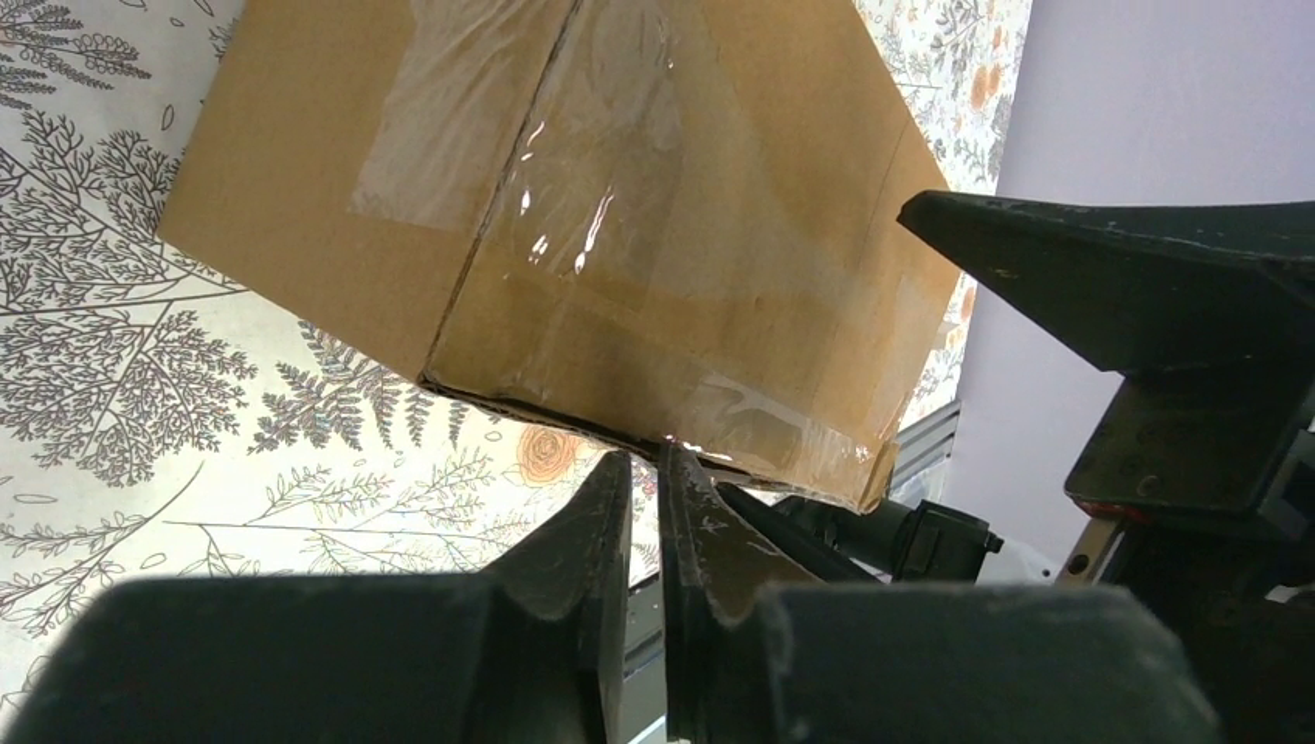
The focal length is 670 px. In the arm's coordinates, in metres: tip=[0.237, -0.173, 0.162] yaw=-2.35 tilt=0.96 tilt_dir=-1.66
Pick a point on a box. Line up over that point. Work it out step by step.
Box: pixel (563, 194)
Going straight down, the gripper lands at: (347, 337)
Gap right in the image ~ -0.027 m (measured in the arm's xy plane; from this camera angle, the point appears right of the landing spot)
Gap up in the image ~ 0.059 m
Image right, in the arm's axes = (cos(yaw), sin(yaw)) = (cos(-2.35), sin(-2.35)) = (-0.703, -0.711)
Image up, in the arm's axes = (-sin(yaw), cos(yaw)) = (0.711, -0.703)
Move = gap right * image right + gap up * image up = -0.027 * (-0.703, -0.711) + 0.059 * (0.711, -0.703) = (0.061, -0.022) m
New position = tip + move = (0.237, -0.173) + (0.061, -0.022) = (0.298, -0.195) m
Distance to move = sqrt(0.061**2 + (-0.022)**2) = 0.065 m
Lined up before moving (within 0.02 m)? 0.065 >= 0.02, so no
